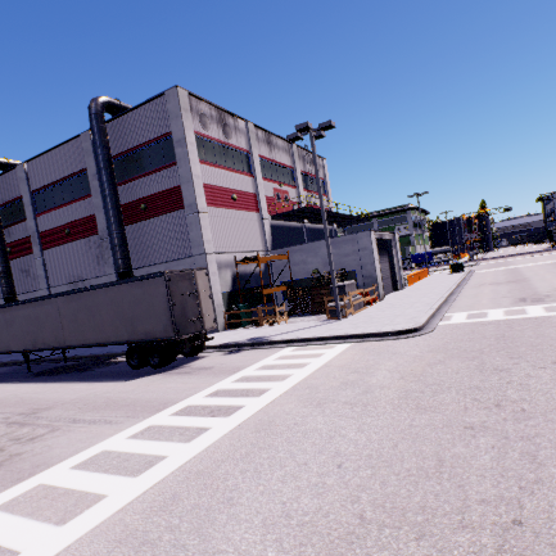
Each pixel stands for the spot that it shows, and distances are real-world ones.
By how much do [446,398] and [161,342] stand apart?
12.5 meters

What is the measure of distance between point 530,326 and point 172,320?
12.9 m

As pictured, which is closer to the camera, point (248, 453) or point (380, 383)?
point (248, 453)

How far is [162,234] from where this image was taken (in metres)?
26.7

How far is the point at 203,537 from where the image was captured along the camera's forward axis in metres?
4.82

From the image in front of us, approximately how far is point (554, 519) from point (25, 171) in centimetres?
3788

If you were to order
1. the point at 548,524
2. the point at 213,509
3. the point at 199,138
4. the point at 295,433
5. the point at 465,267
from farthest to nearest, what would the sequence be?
the point at 465,267
the point at 199,138
the point at 295,433
the point at 213,509
the point at 548,524

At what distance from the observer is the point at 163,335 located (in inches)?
657

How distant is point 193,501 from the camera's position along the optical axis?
5.71m

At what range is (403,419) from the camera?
762cm

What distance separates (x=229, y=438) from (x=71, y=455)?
347cm

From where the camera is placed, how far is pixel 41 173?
3175 cm

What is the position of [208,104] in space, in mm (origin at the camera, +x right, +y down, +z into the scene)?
(-4716, -11493, 28129)

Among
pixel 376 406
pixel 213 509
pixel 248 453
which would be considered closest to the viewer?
pixel 213 509

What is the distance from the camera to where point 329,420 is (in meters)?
8.12

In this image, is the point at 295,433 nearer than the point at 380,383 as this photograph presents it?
Yes

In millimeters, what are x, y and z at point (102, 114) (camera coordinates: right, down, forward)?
(-11198, -10238, 26343)

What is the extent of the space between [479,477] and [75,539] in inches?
212

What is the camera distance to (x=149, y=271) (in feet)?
90.1

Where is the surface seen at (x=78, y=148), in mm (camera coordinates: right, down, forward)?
(-14323, -9204, 29595)

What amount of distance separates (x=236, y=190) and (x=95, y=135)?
31.7 ft

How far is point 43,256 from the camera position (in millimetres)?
32411
